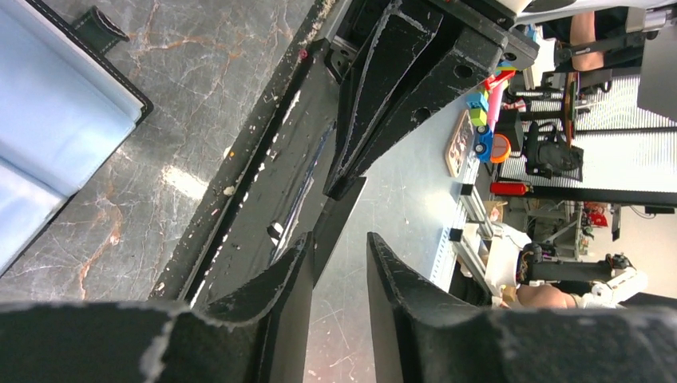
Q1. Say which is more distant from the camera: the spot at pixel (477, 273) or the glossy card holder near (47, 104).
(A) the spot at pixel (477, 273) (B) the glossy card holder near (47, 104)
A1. A

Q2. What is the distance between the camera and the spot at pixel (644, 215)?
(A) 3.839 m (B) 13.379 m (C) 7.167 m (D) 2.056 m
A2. A

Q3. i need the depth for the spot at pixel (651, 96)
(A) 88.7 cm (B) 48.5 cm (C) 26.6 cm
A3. A

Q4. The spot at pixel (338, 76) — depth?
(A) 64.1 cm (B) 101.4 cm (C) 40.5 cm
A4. C

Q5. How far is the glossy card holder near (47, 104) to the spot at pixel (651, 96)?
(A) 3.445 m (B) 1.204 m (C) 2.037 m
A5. B

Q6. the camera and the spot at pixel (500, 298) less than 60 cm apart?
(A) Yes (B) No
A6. B

